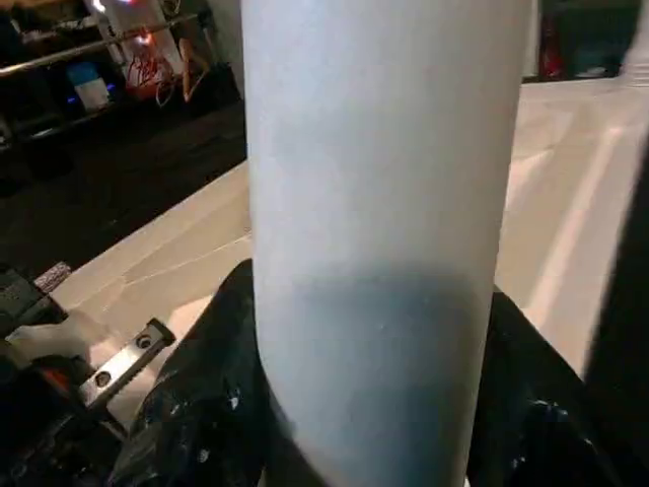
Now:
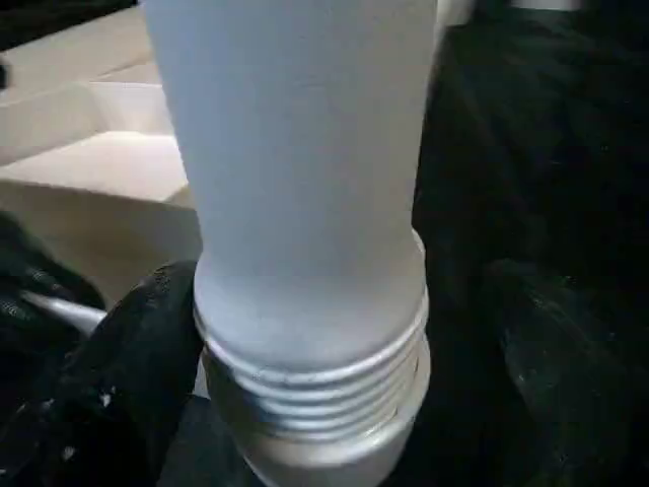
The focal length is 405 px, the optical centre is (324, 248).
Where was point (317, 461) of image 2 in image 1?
out of view
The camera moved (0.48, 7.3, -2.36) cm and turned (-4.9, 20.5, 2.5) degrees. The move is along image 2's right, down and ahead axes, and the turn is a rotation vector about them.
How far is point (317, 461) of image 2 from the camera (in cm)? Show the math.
In image 1: out of view, so can't triangulate
Depth by eye ≈ 8.3 cm
